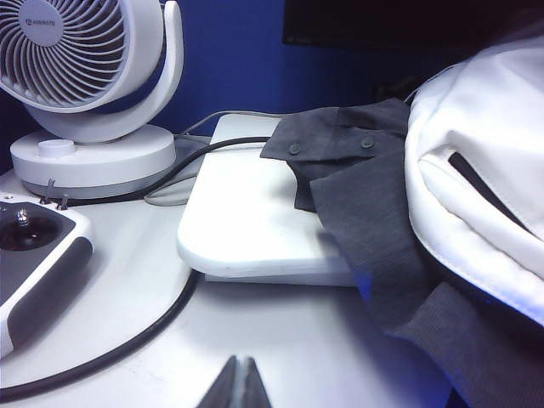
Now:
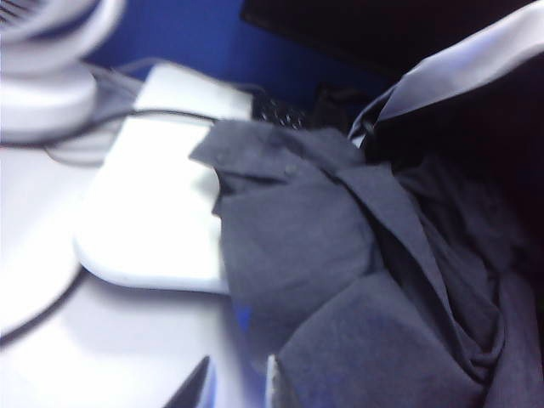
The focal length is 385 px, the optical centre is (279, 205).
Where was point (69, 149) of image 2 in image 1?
[162, 193]
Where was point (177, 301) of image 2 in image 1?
[285, 296]
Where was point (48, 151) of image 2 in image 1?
[145, 199]
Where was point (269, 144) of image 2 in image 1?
[338, 126]
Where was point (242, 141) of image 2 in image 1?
[310, 129]
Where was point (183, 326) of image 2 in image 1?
[297, 317]
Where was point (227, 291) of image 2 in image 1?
[332, 269]
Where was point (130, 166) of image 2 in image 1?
[215, 185]
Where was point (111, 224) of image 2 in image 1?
[209, 229]
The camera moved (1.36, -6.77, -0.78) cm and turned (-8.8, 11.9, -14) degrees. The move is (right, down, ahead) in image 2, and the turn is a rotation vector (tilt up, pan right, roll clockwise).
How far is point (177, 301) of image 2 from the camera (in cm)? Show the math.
In image 1: (285, 296)
Lens distortion: small
Corrected for the turn = (285, 296) rotated by (8.8, -11.9, 14) degrees = (190, 226)
Shift in y = 226 - 301 = -75 px
Pixels from centre = 226 - 205 = 21 px
Depth = (focal length · move down - pixels from centre · move ahead) / shift = (385 · (-6.77) - 21 · (-0.78)) / (-75) = (-2606.45 - (-16.38)) / (-75) = -2590.07 / (-75) = 34.5 cm
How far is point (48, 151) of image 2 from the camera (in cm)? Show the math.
In image 1: (145, 199)
Lens distortion: small
Corrected for the turn = (145, 199) rotated by (8.8, -11.9, 14) degrees = (57, 89)
Shift in y = 89 - 151 = -62 px
Pixels from centre = 89 - 205 = -116 px
Depth = (focal length · move down - pixels from centre · move ahead) / shift = (385 · (-6.77) - (-116) · (-0.78)) / (-62) = (-2606.45 - 90.48) / (-62) = -2696.93 / (-62) = 43.5 cm
